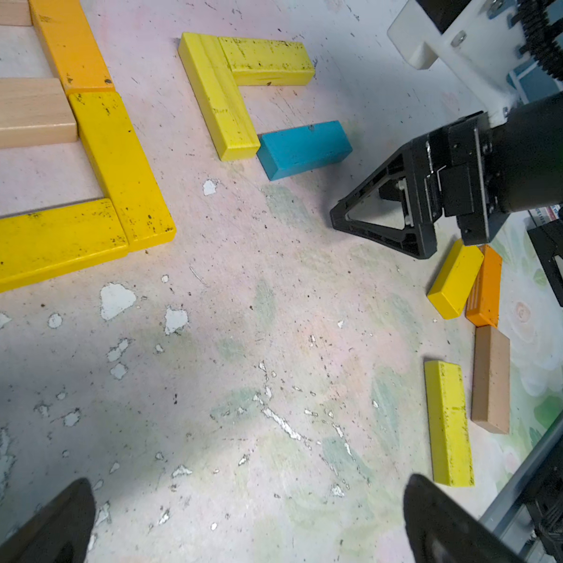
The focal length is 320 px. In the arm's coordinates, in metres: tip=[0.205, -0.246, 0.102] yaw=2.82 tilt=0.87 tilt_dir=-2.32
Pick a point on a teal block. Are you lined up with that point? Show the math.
Teal block: pixel (301, 149)
Spot straight below the gripper: (175, 447)
Offset right in the image ≈ 0.080 m
Offset up in the image ≈ 0.200 m
Image right, in the arm's axes = (cos(yaw), sin(yaw)) = (cos(2.82), sin(2.82)) = (-0.949, 0.316)
Image up, in the arm's axes = (-sin(yaw), cos(yaw)) = (-0.316, -0.949)
Move = offset right · image right + offset up · image up = 0.080 · (-0.949, 0.316) + 0.200 · (-0.316, -0.949) = (-0.139, -0.165) m
Goal = tip + move = (0.205, -0.246) + (-0.139, -0.165) = (0.066, -0.411) m
Distance to move = √((-0.139)² + (-0.165)²) = 0.216 m
Lined up (within 0.02 m)? 0.216 ≥ 0.02, so no
